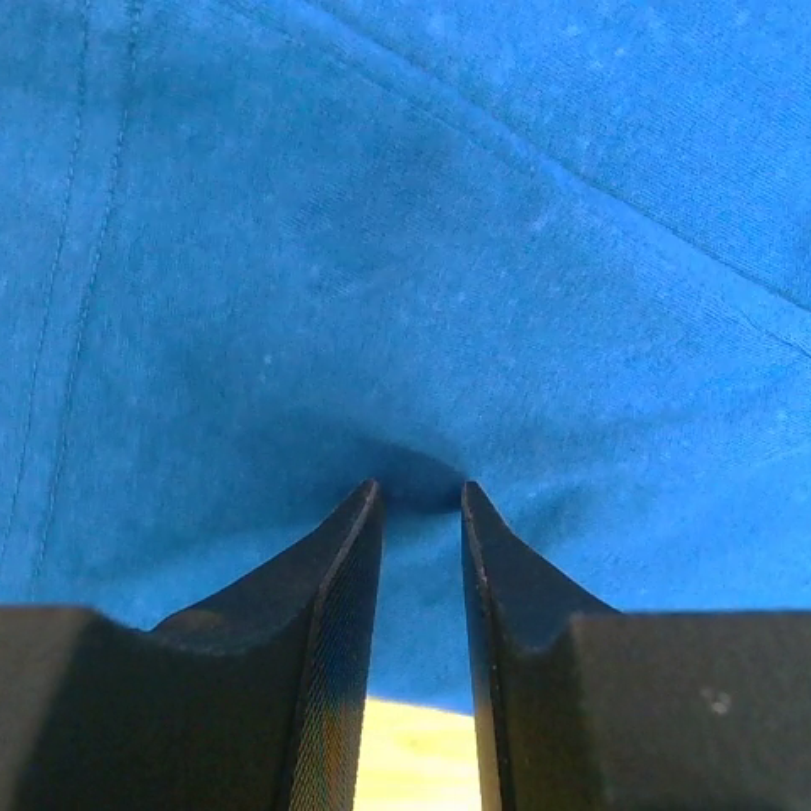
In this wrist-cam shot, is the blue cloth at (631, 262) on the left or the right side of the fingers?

right

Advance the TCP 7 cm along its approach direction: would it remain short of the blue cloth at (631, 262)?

no

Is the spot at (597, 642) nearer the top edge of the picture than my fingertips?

no

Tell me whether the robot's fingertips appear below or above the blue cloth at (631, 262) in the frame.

below

